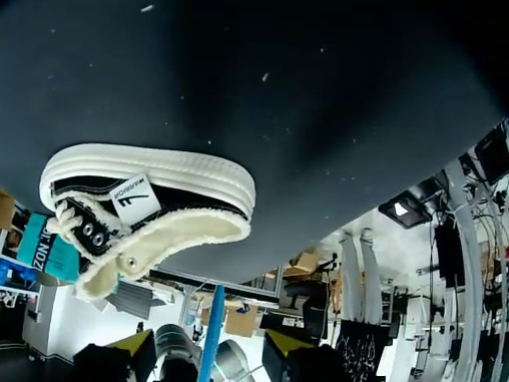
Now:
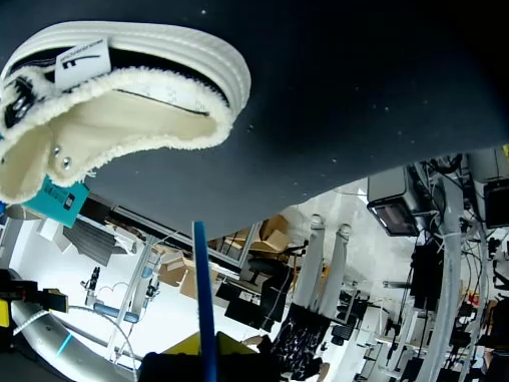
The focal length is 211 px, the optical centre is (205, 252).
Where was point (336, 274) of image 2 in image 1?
[371, 278]
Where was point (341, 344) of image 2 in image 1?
[390, 344]
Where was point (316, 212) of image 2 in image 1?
hidden
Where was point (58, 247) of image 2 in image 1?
[96, 307]
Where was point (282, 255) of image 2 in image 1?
[314, 274]
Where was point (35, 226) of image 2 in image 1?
[70, 290]
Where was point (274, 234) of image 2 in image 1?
[302, 256]
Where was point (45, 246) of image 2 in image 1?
[83, 308]
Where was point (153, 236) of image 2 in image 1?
[190, 285]
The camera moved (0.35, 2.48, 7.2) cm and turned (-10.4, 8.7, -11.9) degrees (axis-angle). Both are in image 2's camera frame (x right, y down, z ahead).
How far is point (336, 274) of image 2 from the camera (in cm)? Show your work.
Same point in image 1: (371, 278)
Lens distortion: too large to triangulate
Depth ≈ 151.7 cm
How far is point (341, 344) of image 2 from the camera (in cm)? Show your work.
Same point in image 1: (390, 344)
Lens distortion: too large to triangulate
Depth ≈ 303.6 cm
